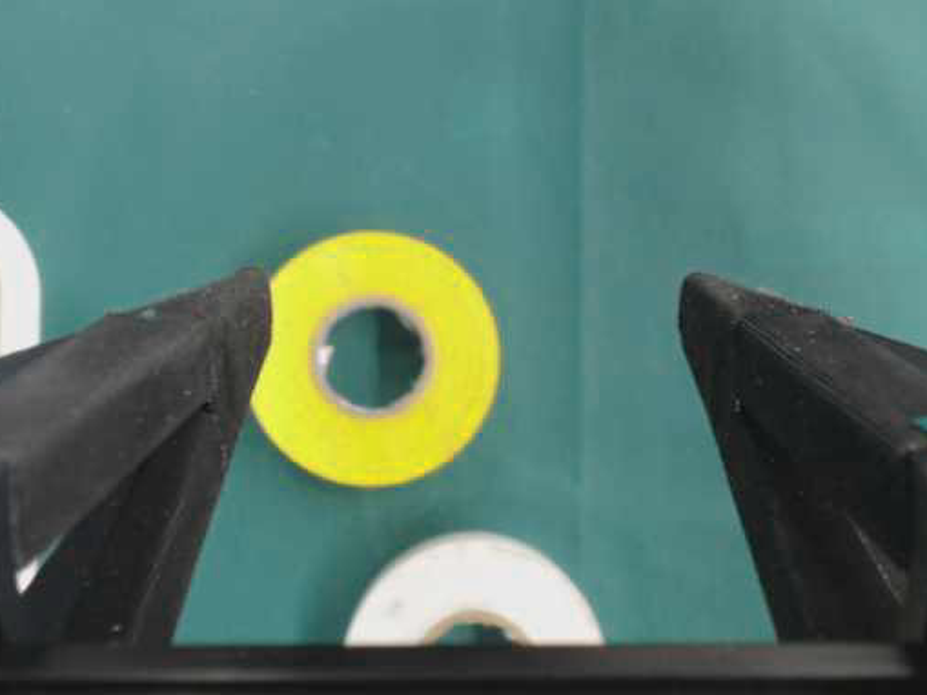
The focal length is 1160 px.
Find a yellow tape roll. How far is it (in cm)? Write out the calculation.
Location: (350, 444)
Edges: (359, 484), (401, 235)
Size in pixels = √((401 - 359)² + (484 - 235)²) = 253 px
Physical size ≈ 7.4 cm
Depth = focal length · physical size / size in pixels = 1160 · 7.4 / 253 = 33.9 cm
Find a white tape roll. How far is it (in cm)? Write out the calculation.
Location: (465, 577)
Edges: (370, 588), (576, 588)
Size in pixels = 576 - 370 = 206 px
Physical size ≈ 6.0 cm
Depth = focal length · physical size / size in pixels = 1160 · 6.0 / 206 = 33.8 cm
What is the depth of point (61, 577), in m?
0.126
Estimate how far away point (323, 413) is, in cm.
33.8
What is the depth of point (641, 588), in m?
0.356
